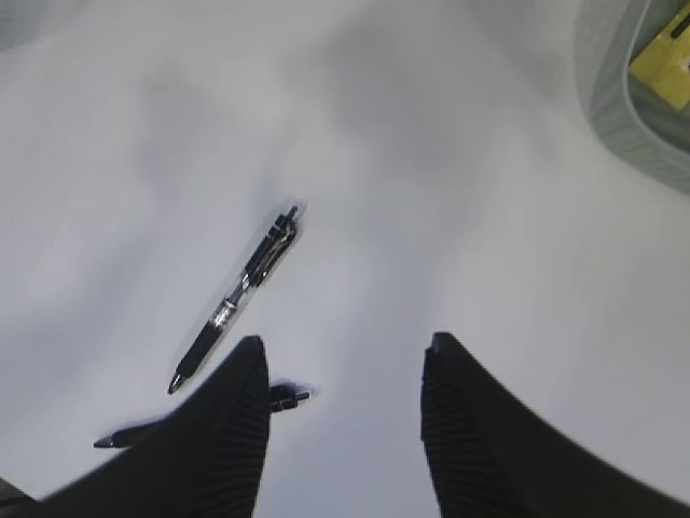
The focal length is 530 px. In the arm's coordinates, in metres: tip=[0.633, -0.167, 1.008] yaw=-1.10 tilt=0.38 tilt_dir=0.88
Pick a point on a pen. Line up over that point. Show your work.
Pen: at (281, 234)
Spot straight below the gripper: (388, 253)
Gap right in the picture ≈ -0.067 m
Gap up in the picture ≈ 0.011 m
Picture right, in the arm's axes = (cos(yaw), sin(yaw)) = (cos(-1.10), sin(-1.10)) = (0.454, -0.891)
Picture up, in the arm's axes = (-sin(yaw), cos(yaw)) = (0.891, 0.454)
Move = gap right × picture right + gap up × picture up = -0.067 × (0.454, -0.891) + 0.011 × (0.891, 0.454) = (-0.021, 0.065) m
New position = tip + move = (0.633, -0.167) + (-0.021, 0.065) = (0.612, -0.102) m
Distance to move = √((-0.021)² + 0.065²) = 0.068 m
Lined up to begin with (within 0.02 m)? 0.068 ≥ 0.02, so no
